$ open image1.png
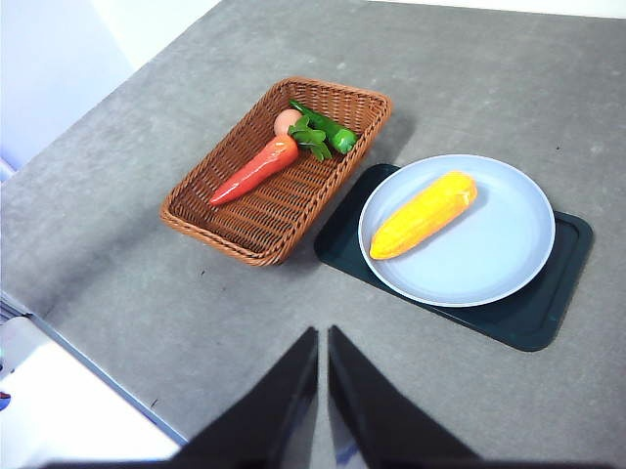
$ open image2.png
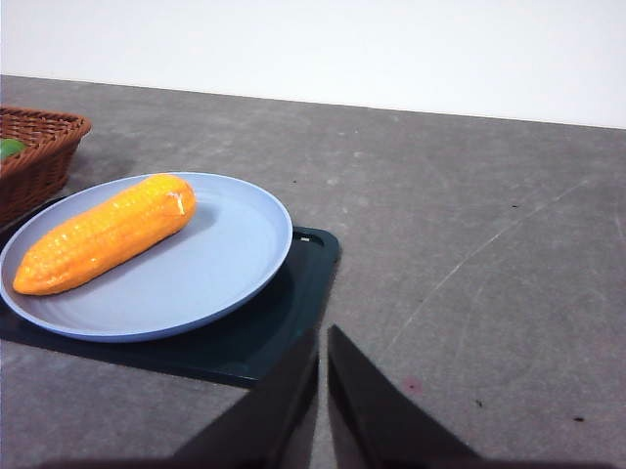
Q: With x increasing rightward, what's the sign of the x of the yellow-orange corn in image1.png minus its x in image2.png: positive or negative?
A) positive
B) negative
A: A
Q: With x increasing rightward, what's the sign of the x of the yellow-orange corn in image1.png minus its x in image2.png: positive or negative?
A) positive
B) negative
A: A
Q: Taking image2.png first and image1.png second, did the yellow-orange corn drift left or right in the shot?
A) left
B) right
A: B
